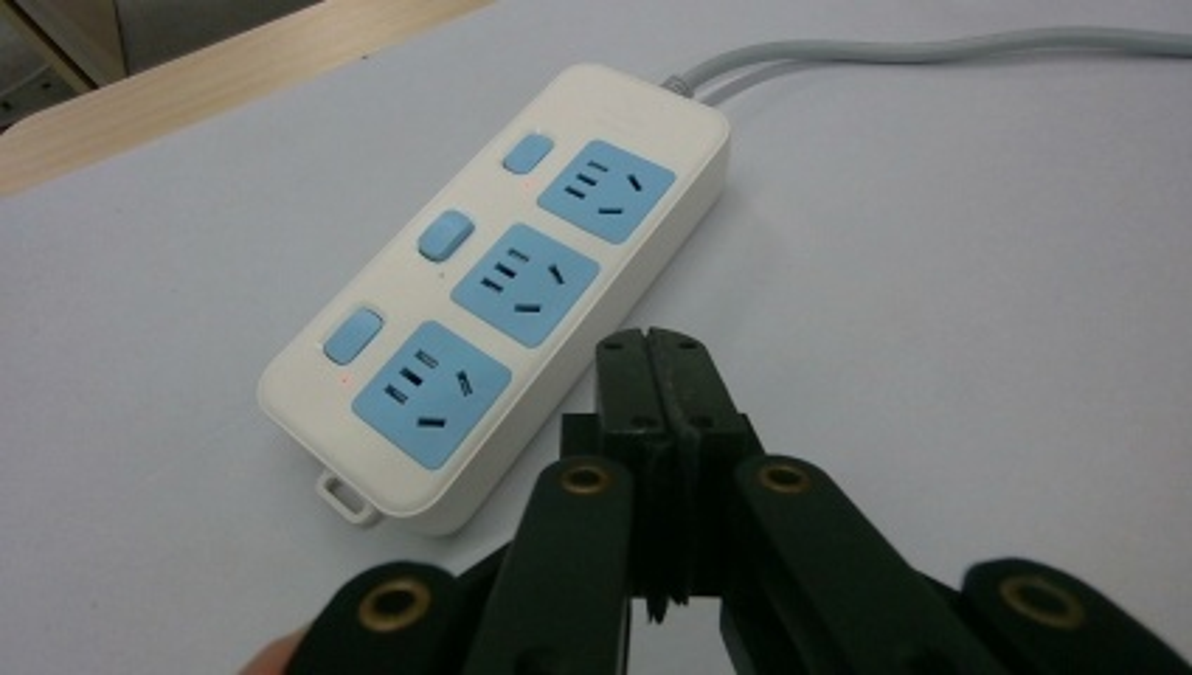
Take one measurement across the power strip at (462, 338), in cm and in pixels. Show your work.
Physical size ≈ 17.5 cm
Endpoints: (320, 494), (683, 98)
Apparent size = sqrt((683 - 320)^2 + (494 - 98)^2) = 537 px
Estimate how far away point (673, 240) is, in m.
0.205
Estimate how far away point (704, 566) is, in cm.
8.0
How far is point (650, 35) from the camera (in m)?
0.279
